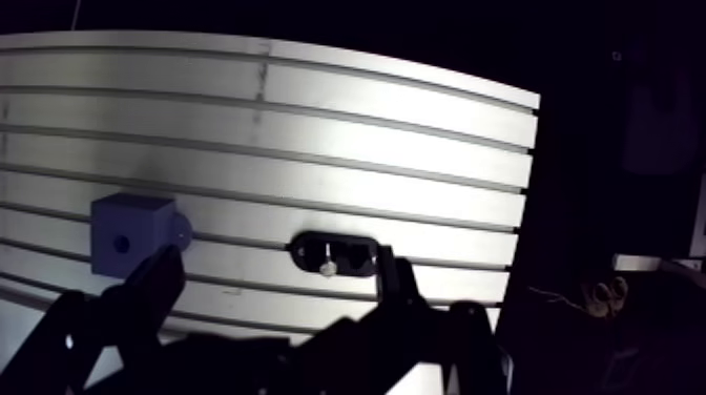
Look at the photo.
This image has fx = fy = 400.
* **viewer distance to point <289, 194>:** 430 millimeters
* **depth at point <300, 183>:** 430 millimeters
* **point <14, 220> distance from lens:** 390 millimeters
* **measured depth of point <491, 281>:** 479 millimeters
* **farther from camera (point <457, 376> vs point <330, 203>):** point <330, 203>
